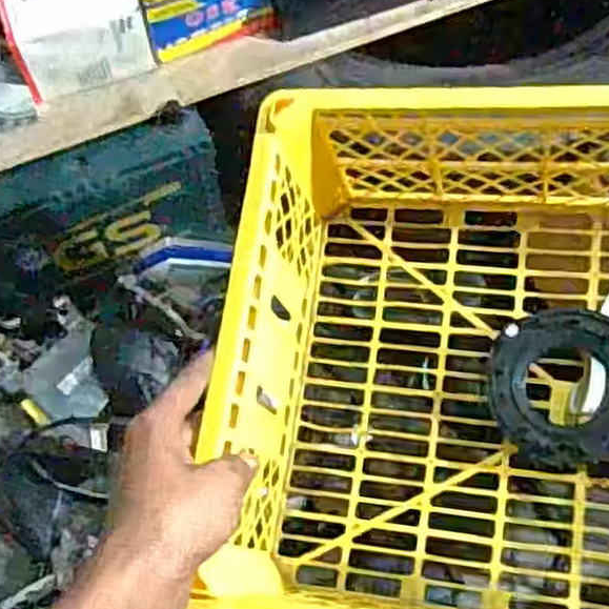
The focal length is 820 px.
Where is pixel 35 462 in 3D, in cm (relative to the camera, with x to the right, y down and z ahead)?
(-25.5, 15.0, 77.3)

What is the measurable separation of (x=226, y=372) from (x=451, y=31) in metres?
0.448

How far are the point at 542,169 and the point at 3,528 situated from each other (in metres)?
0.570

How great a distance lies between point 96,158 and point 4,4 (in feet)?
0.462

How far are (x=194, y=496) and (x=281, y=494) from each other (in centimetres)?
16.5

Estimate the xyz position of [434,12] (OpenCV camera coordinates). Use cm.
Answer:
(11.8, -26.4, 75.9)

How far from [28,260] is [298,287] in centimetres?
30.9

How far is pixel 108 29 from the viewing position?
0.678 metres

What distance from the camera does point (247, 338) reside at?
19.37 inches

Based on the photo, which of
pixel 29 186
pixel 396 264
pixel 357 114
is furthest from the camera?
pixel 29 186

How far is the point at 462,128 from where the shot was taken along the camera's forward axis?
1.719 ft

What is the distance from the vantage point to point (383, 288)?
60.2cm

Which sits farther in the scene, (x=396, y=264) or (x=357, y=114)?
(x=396, y=264)

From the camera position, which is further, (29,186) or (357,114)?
(29,186)

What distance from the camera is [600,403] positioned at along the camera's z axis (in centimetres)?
52.7

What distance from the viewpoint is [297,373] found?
58.2cm

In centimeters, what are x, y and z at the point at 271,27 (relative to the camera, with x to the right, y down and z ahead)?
(-2.9, -24.2, 73.3)

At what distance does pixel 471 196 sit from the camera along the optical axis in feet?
1.959

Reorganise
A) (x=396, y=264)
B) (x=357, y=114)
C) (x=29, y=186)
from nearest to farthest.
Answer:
1. (x=357, y=114)
2. (x=396, y=264)
3. (x=29, y=186)

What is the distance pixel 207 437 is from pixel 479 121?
0.257 meters

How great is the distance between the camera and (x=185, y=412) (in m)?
0.458

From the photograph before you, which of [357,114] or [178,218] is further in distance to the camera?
[178,218]

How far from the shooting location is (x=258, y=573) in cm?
52.7
